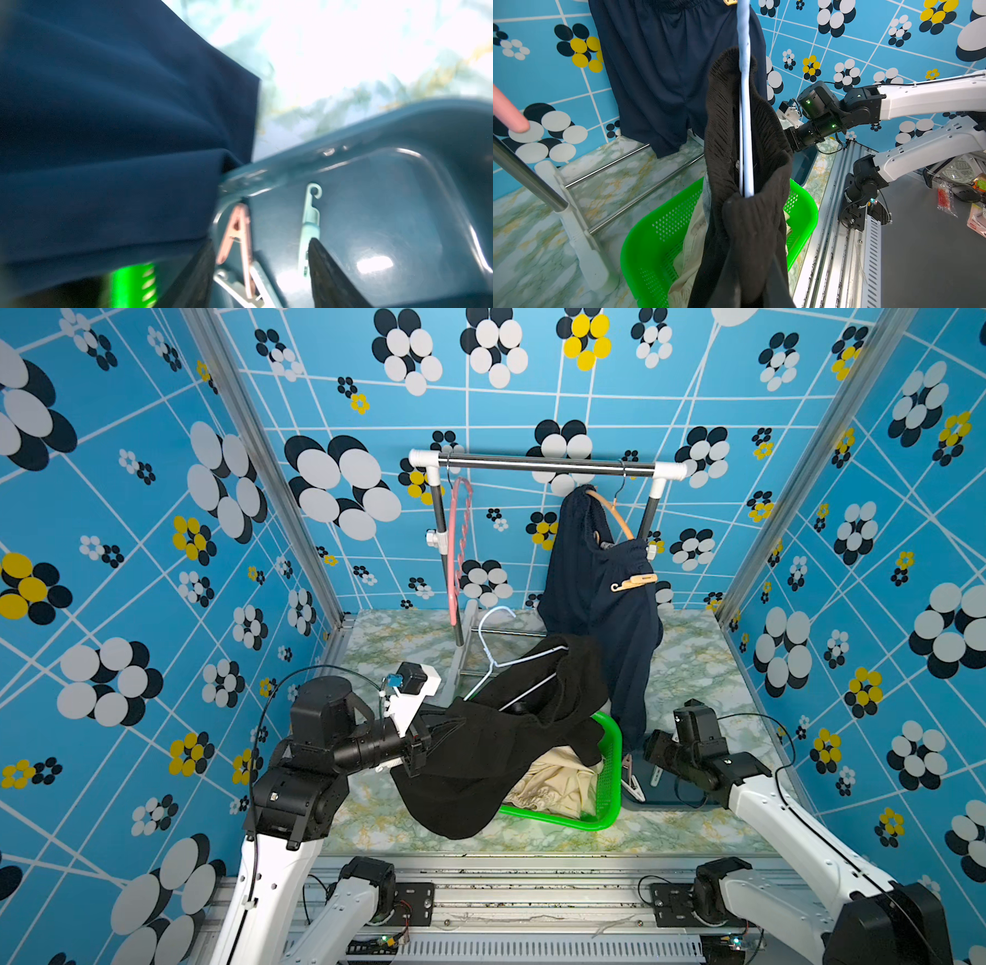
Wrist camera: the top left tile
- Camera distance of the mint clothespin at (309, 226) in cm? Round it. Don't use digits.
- Fourteen centimetres.
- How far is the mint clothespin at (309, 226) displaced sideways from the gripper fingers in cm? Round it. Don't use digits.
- Four centimetres to the right.
